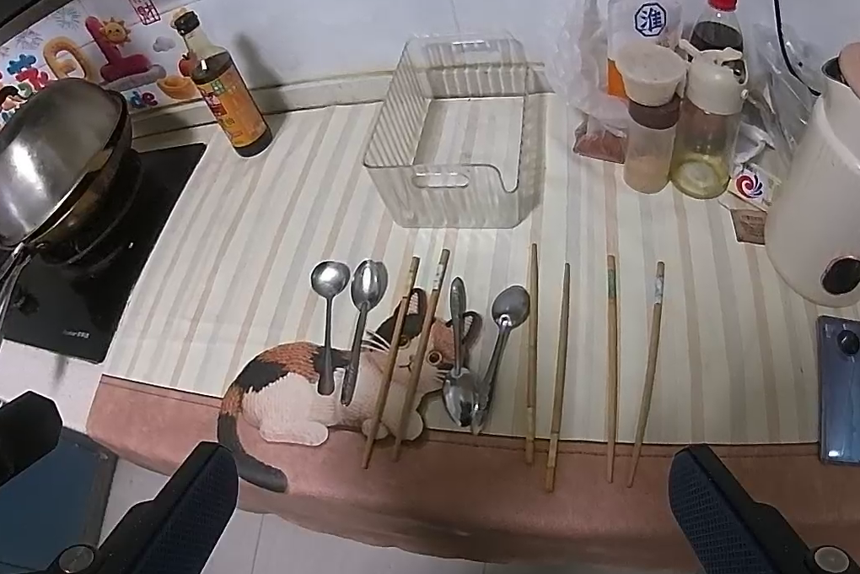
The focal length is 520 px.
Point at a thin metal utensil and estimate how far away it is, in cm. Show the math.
Position in the image: (369, 278)
Edges: (340, 398), (375, 261)
Size in the image = √((375 - 340)² + (398 - 261)²) = 141 px
Real size ≈ 15.3 cm
Distance = focal length · real size / size in the image = 520 · 15.3 / 141 = 56.4 cm
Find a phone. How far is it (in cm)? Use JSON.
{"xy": [846, 370], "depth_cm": 40.8}
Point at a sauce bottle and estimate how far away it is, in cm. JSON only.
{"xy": [214, 73], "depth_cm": 60.7}
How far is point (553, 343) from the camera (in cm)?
49.8
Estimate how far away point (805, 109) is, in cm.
49.2
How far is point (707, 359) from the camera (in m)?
0.459
